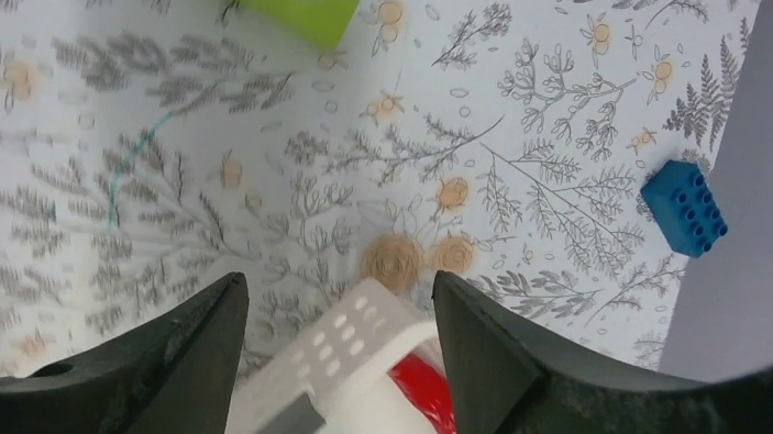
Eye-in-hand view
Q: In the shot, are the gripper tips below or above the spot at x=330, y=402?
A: above
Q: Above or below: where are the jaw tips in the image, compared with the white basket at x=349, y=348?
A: above
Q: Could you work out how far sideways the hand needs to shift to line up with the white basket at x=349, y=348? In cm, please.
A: right by 0.4 centimeters
